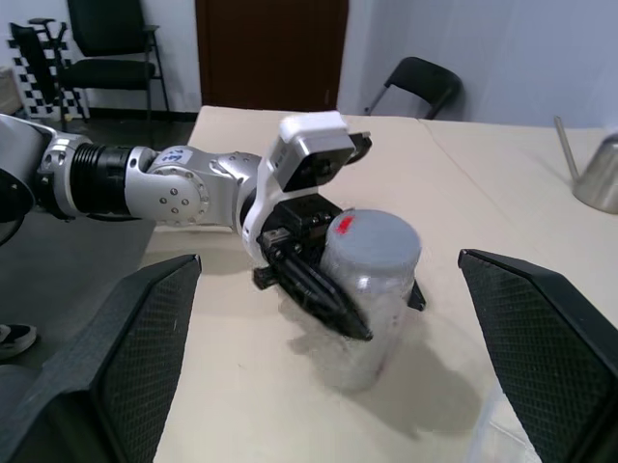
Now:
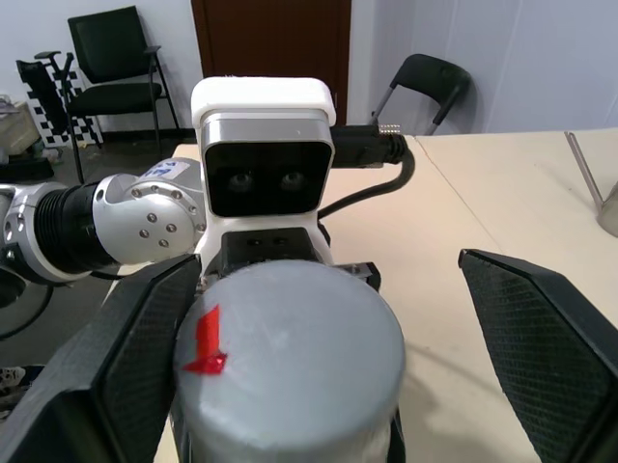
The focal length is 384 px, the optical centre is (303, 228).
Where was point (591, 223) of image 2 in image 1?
[567, 194]
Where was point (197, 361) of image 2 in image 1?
moved
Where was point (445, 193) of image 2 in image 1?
[445, 164]
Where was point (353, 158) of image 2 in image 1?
moved
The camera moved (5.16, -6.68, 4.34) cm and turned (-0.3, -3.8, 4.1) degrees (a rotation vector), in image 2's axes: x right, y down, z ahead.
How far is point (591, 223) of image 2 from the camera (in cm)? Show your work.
Match in image 1: (567, 194)
Lens distortion: small
Corrected for the turn = (567, 194) rotated by (0.3, 3.8, -4.1) degrees = (603, 170)
Parallax in y = 170 - 223 = -53 px
Pixels from centre = 170 - 228 = -58 px
Depth = (focal length * move down - pixels from centre * move ahead) / parallax = (384 * (-6.68) - (-58) * 4.34) / (-53) = (-2565.12 - (-251.72)) / (-53) = -2313.4 / (-53) = 43.6 cm
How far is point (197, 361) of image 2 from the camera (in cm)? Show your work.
Match in image 1: it moved, so can't triangulate
Estimated depth ~ 7.5 cm
